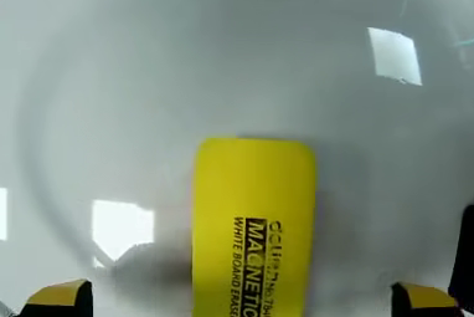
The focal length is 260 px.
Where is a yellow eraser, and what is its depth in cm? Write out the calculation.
Location: (253, 183)
Edge pixels: (192, 255), (309, 258)
Size in the image = √((309 - 192)² + (258 - 255)²) = 117 px
True size ≈ 4.6 cm
Depth = focal length × true size / size in the image = 260 × 4.6 / 117 = 10.2 cm
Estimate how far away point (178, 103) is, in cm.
13.2
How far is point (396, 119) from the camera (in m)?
0.13
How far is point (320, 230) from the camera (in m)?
0.13
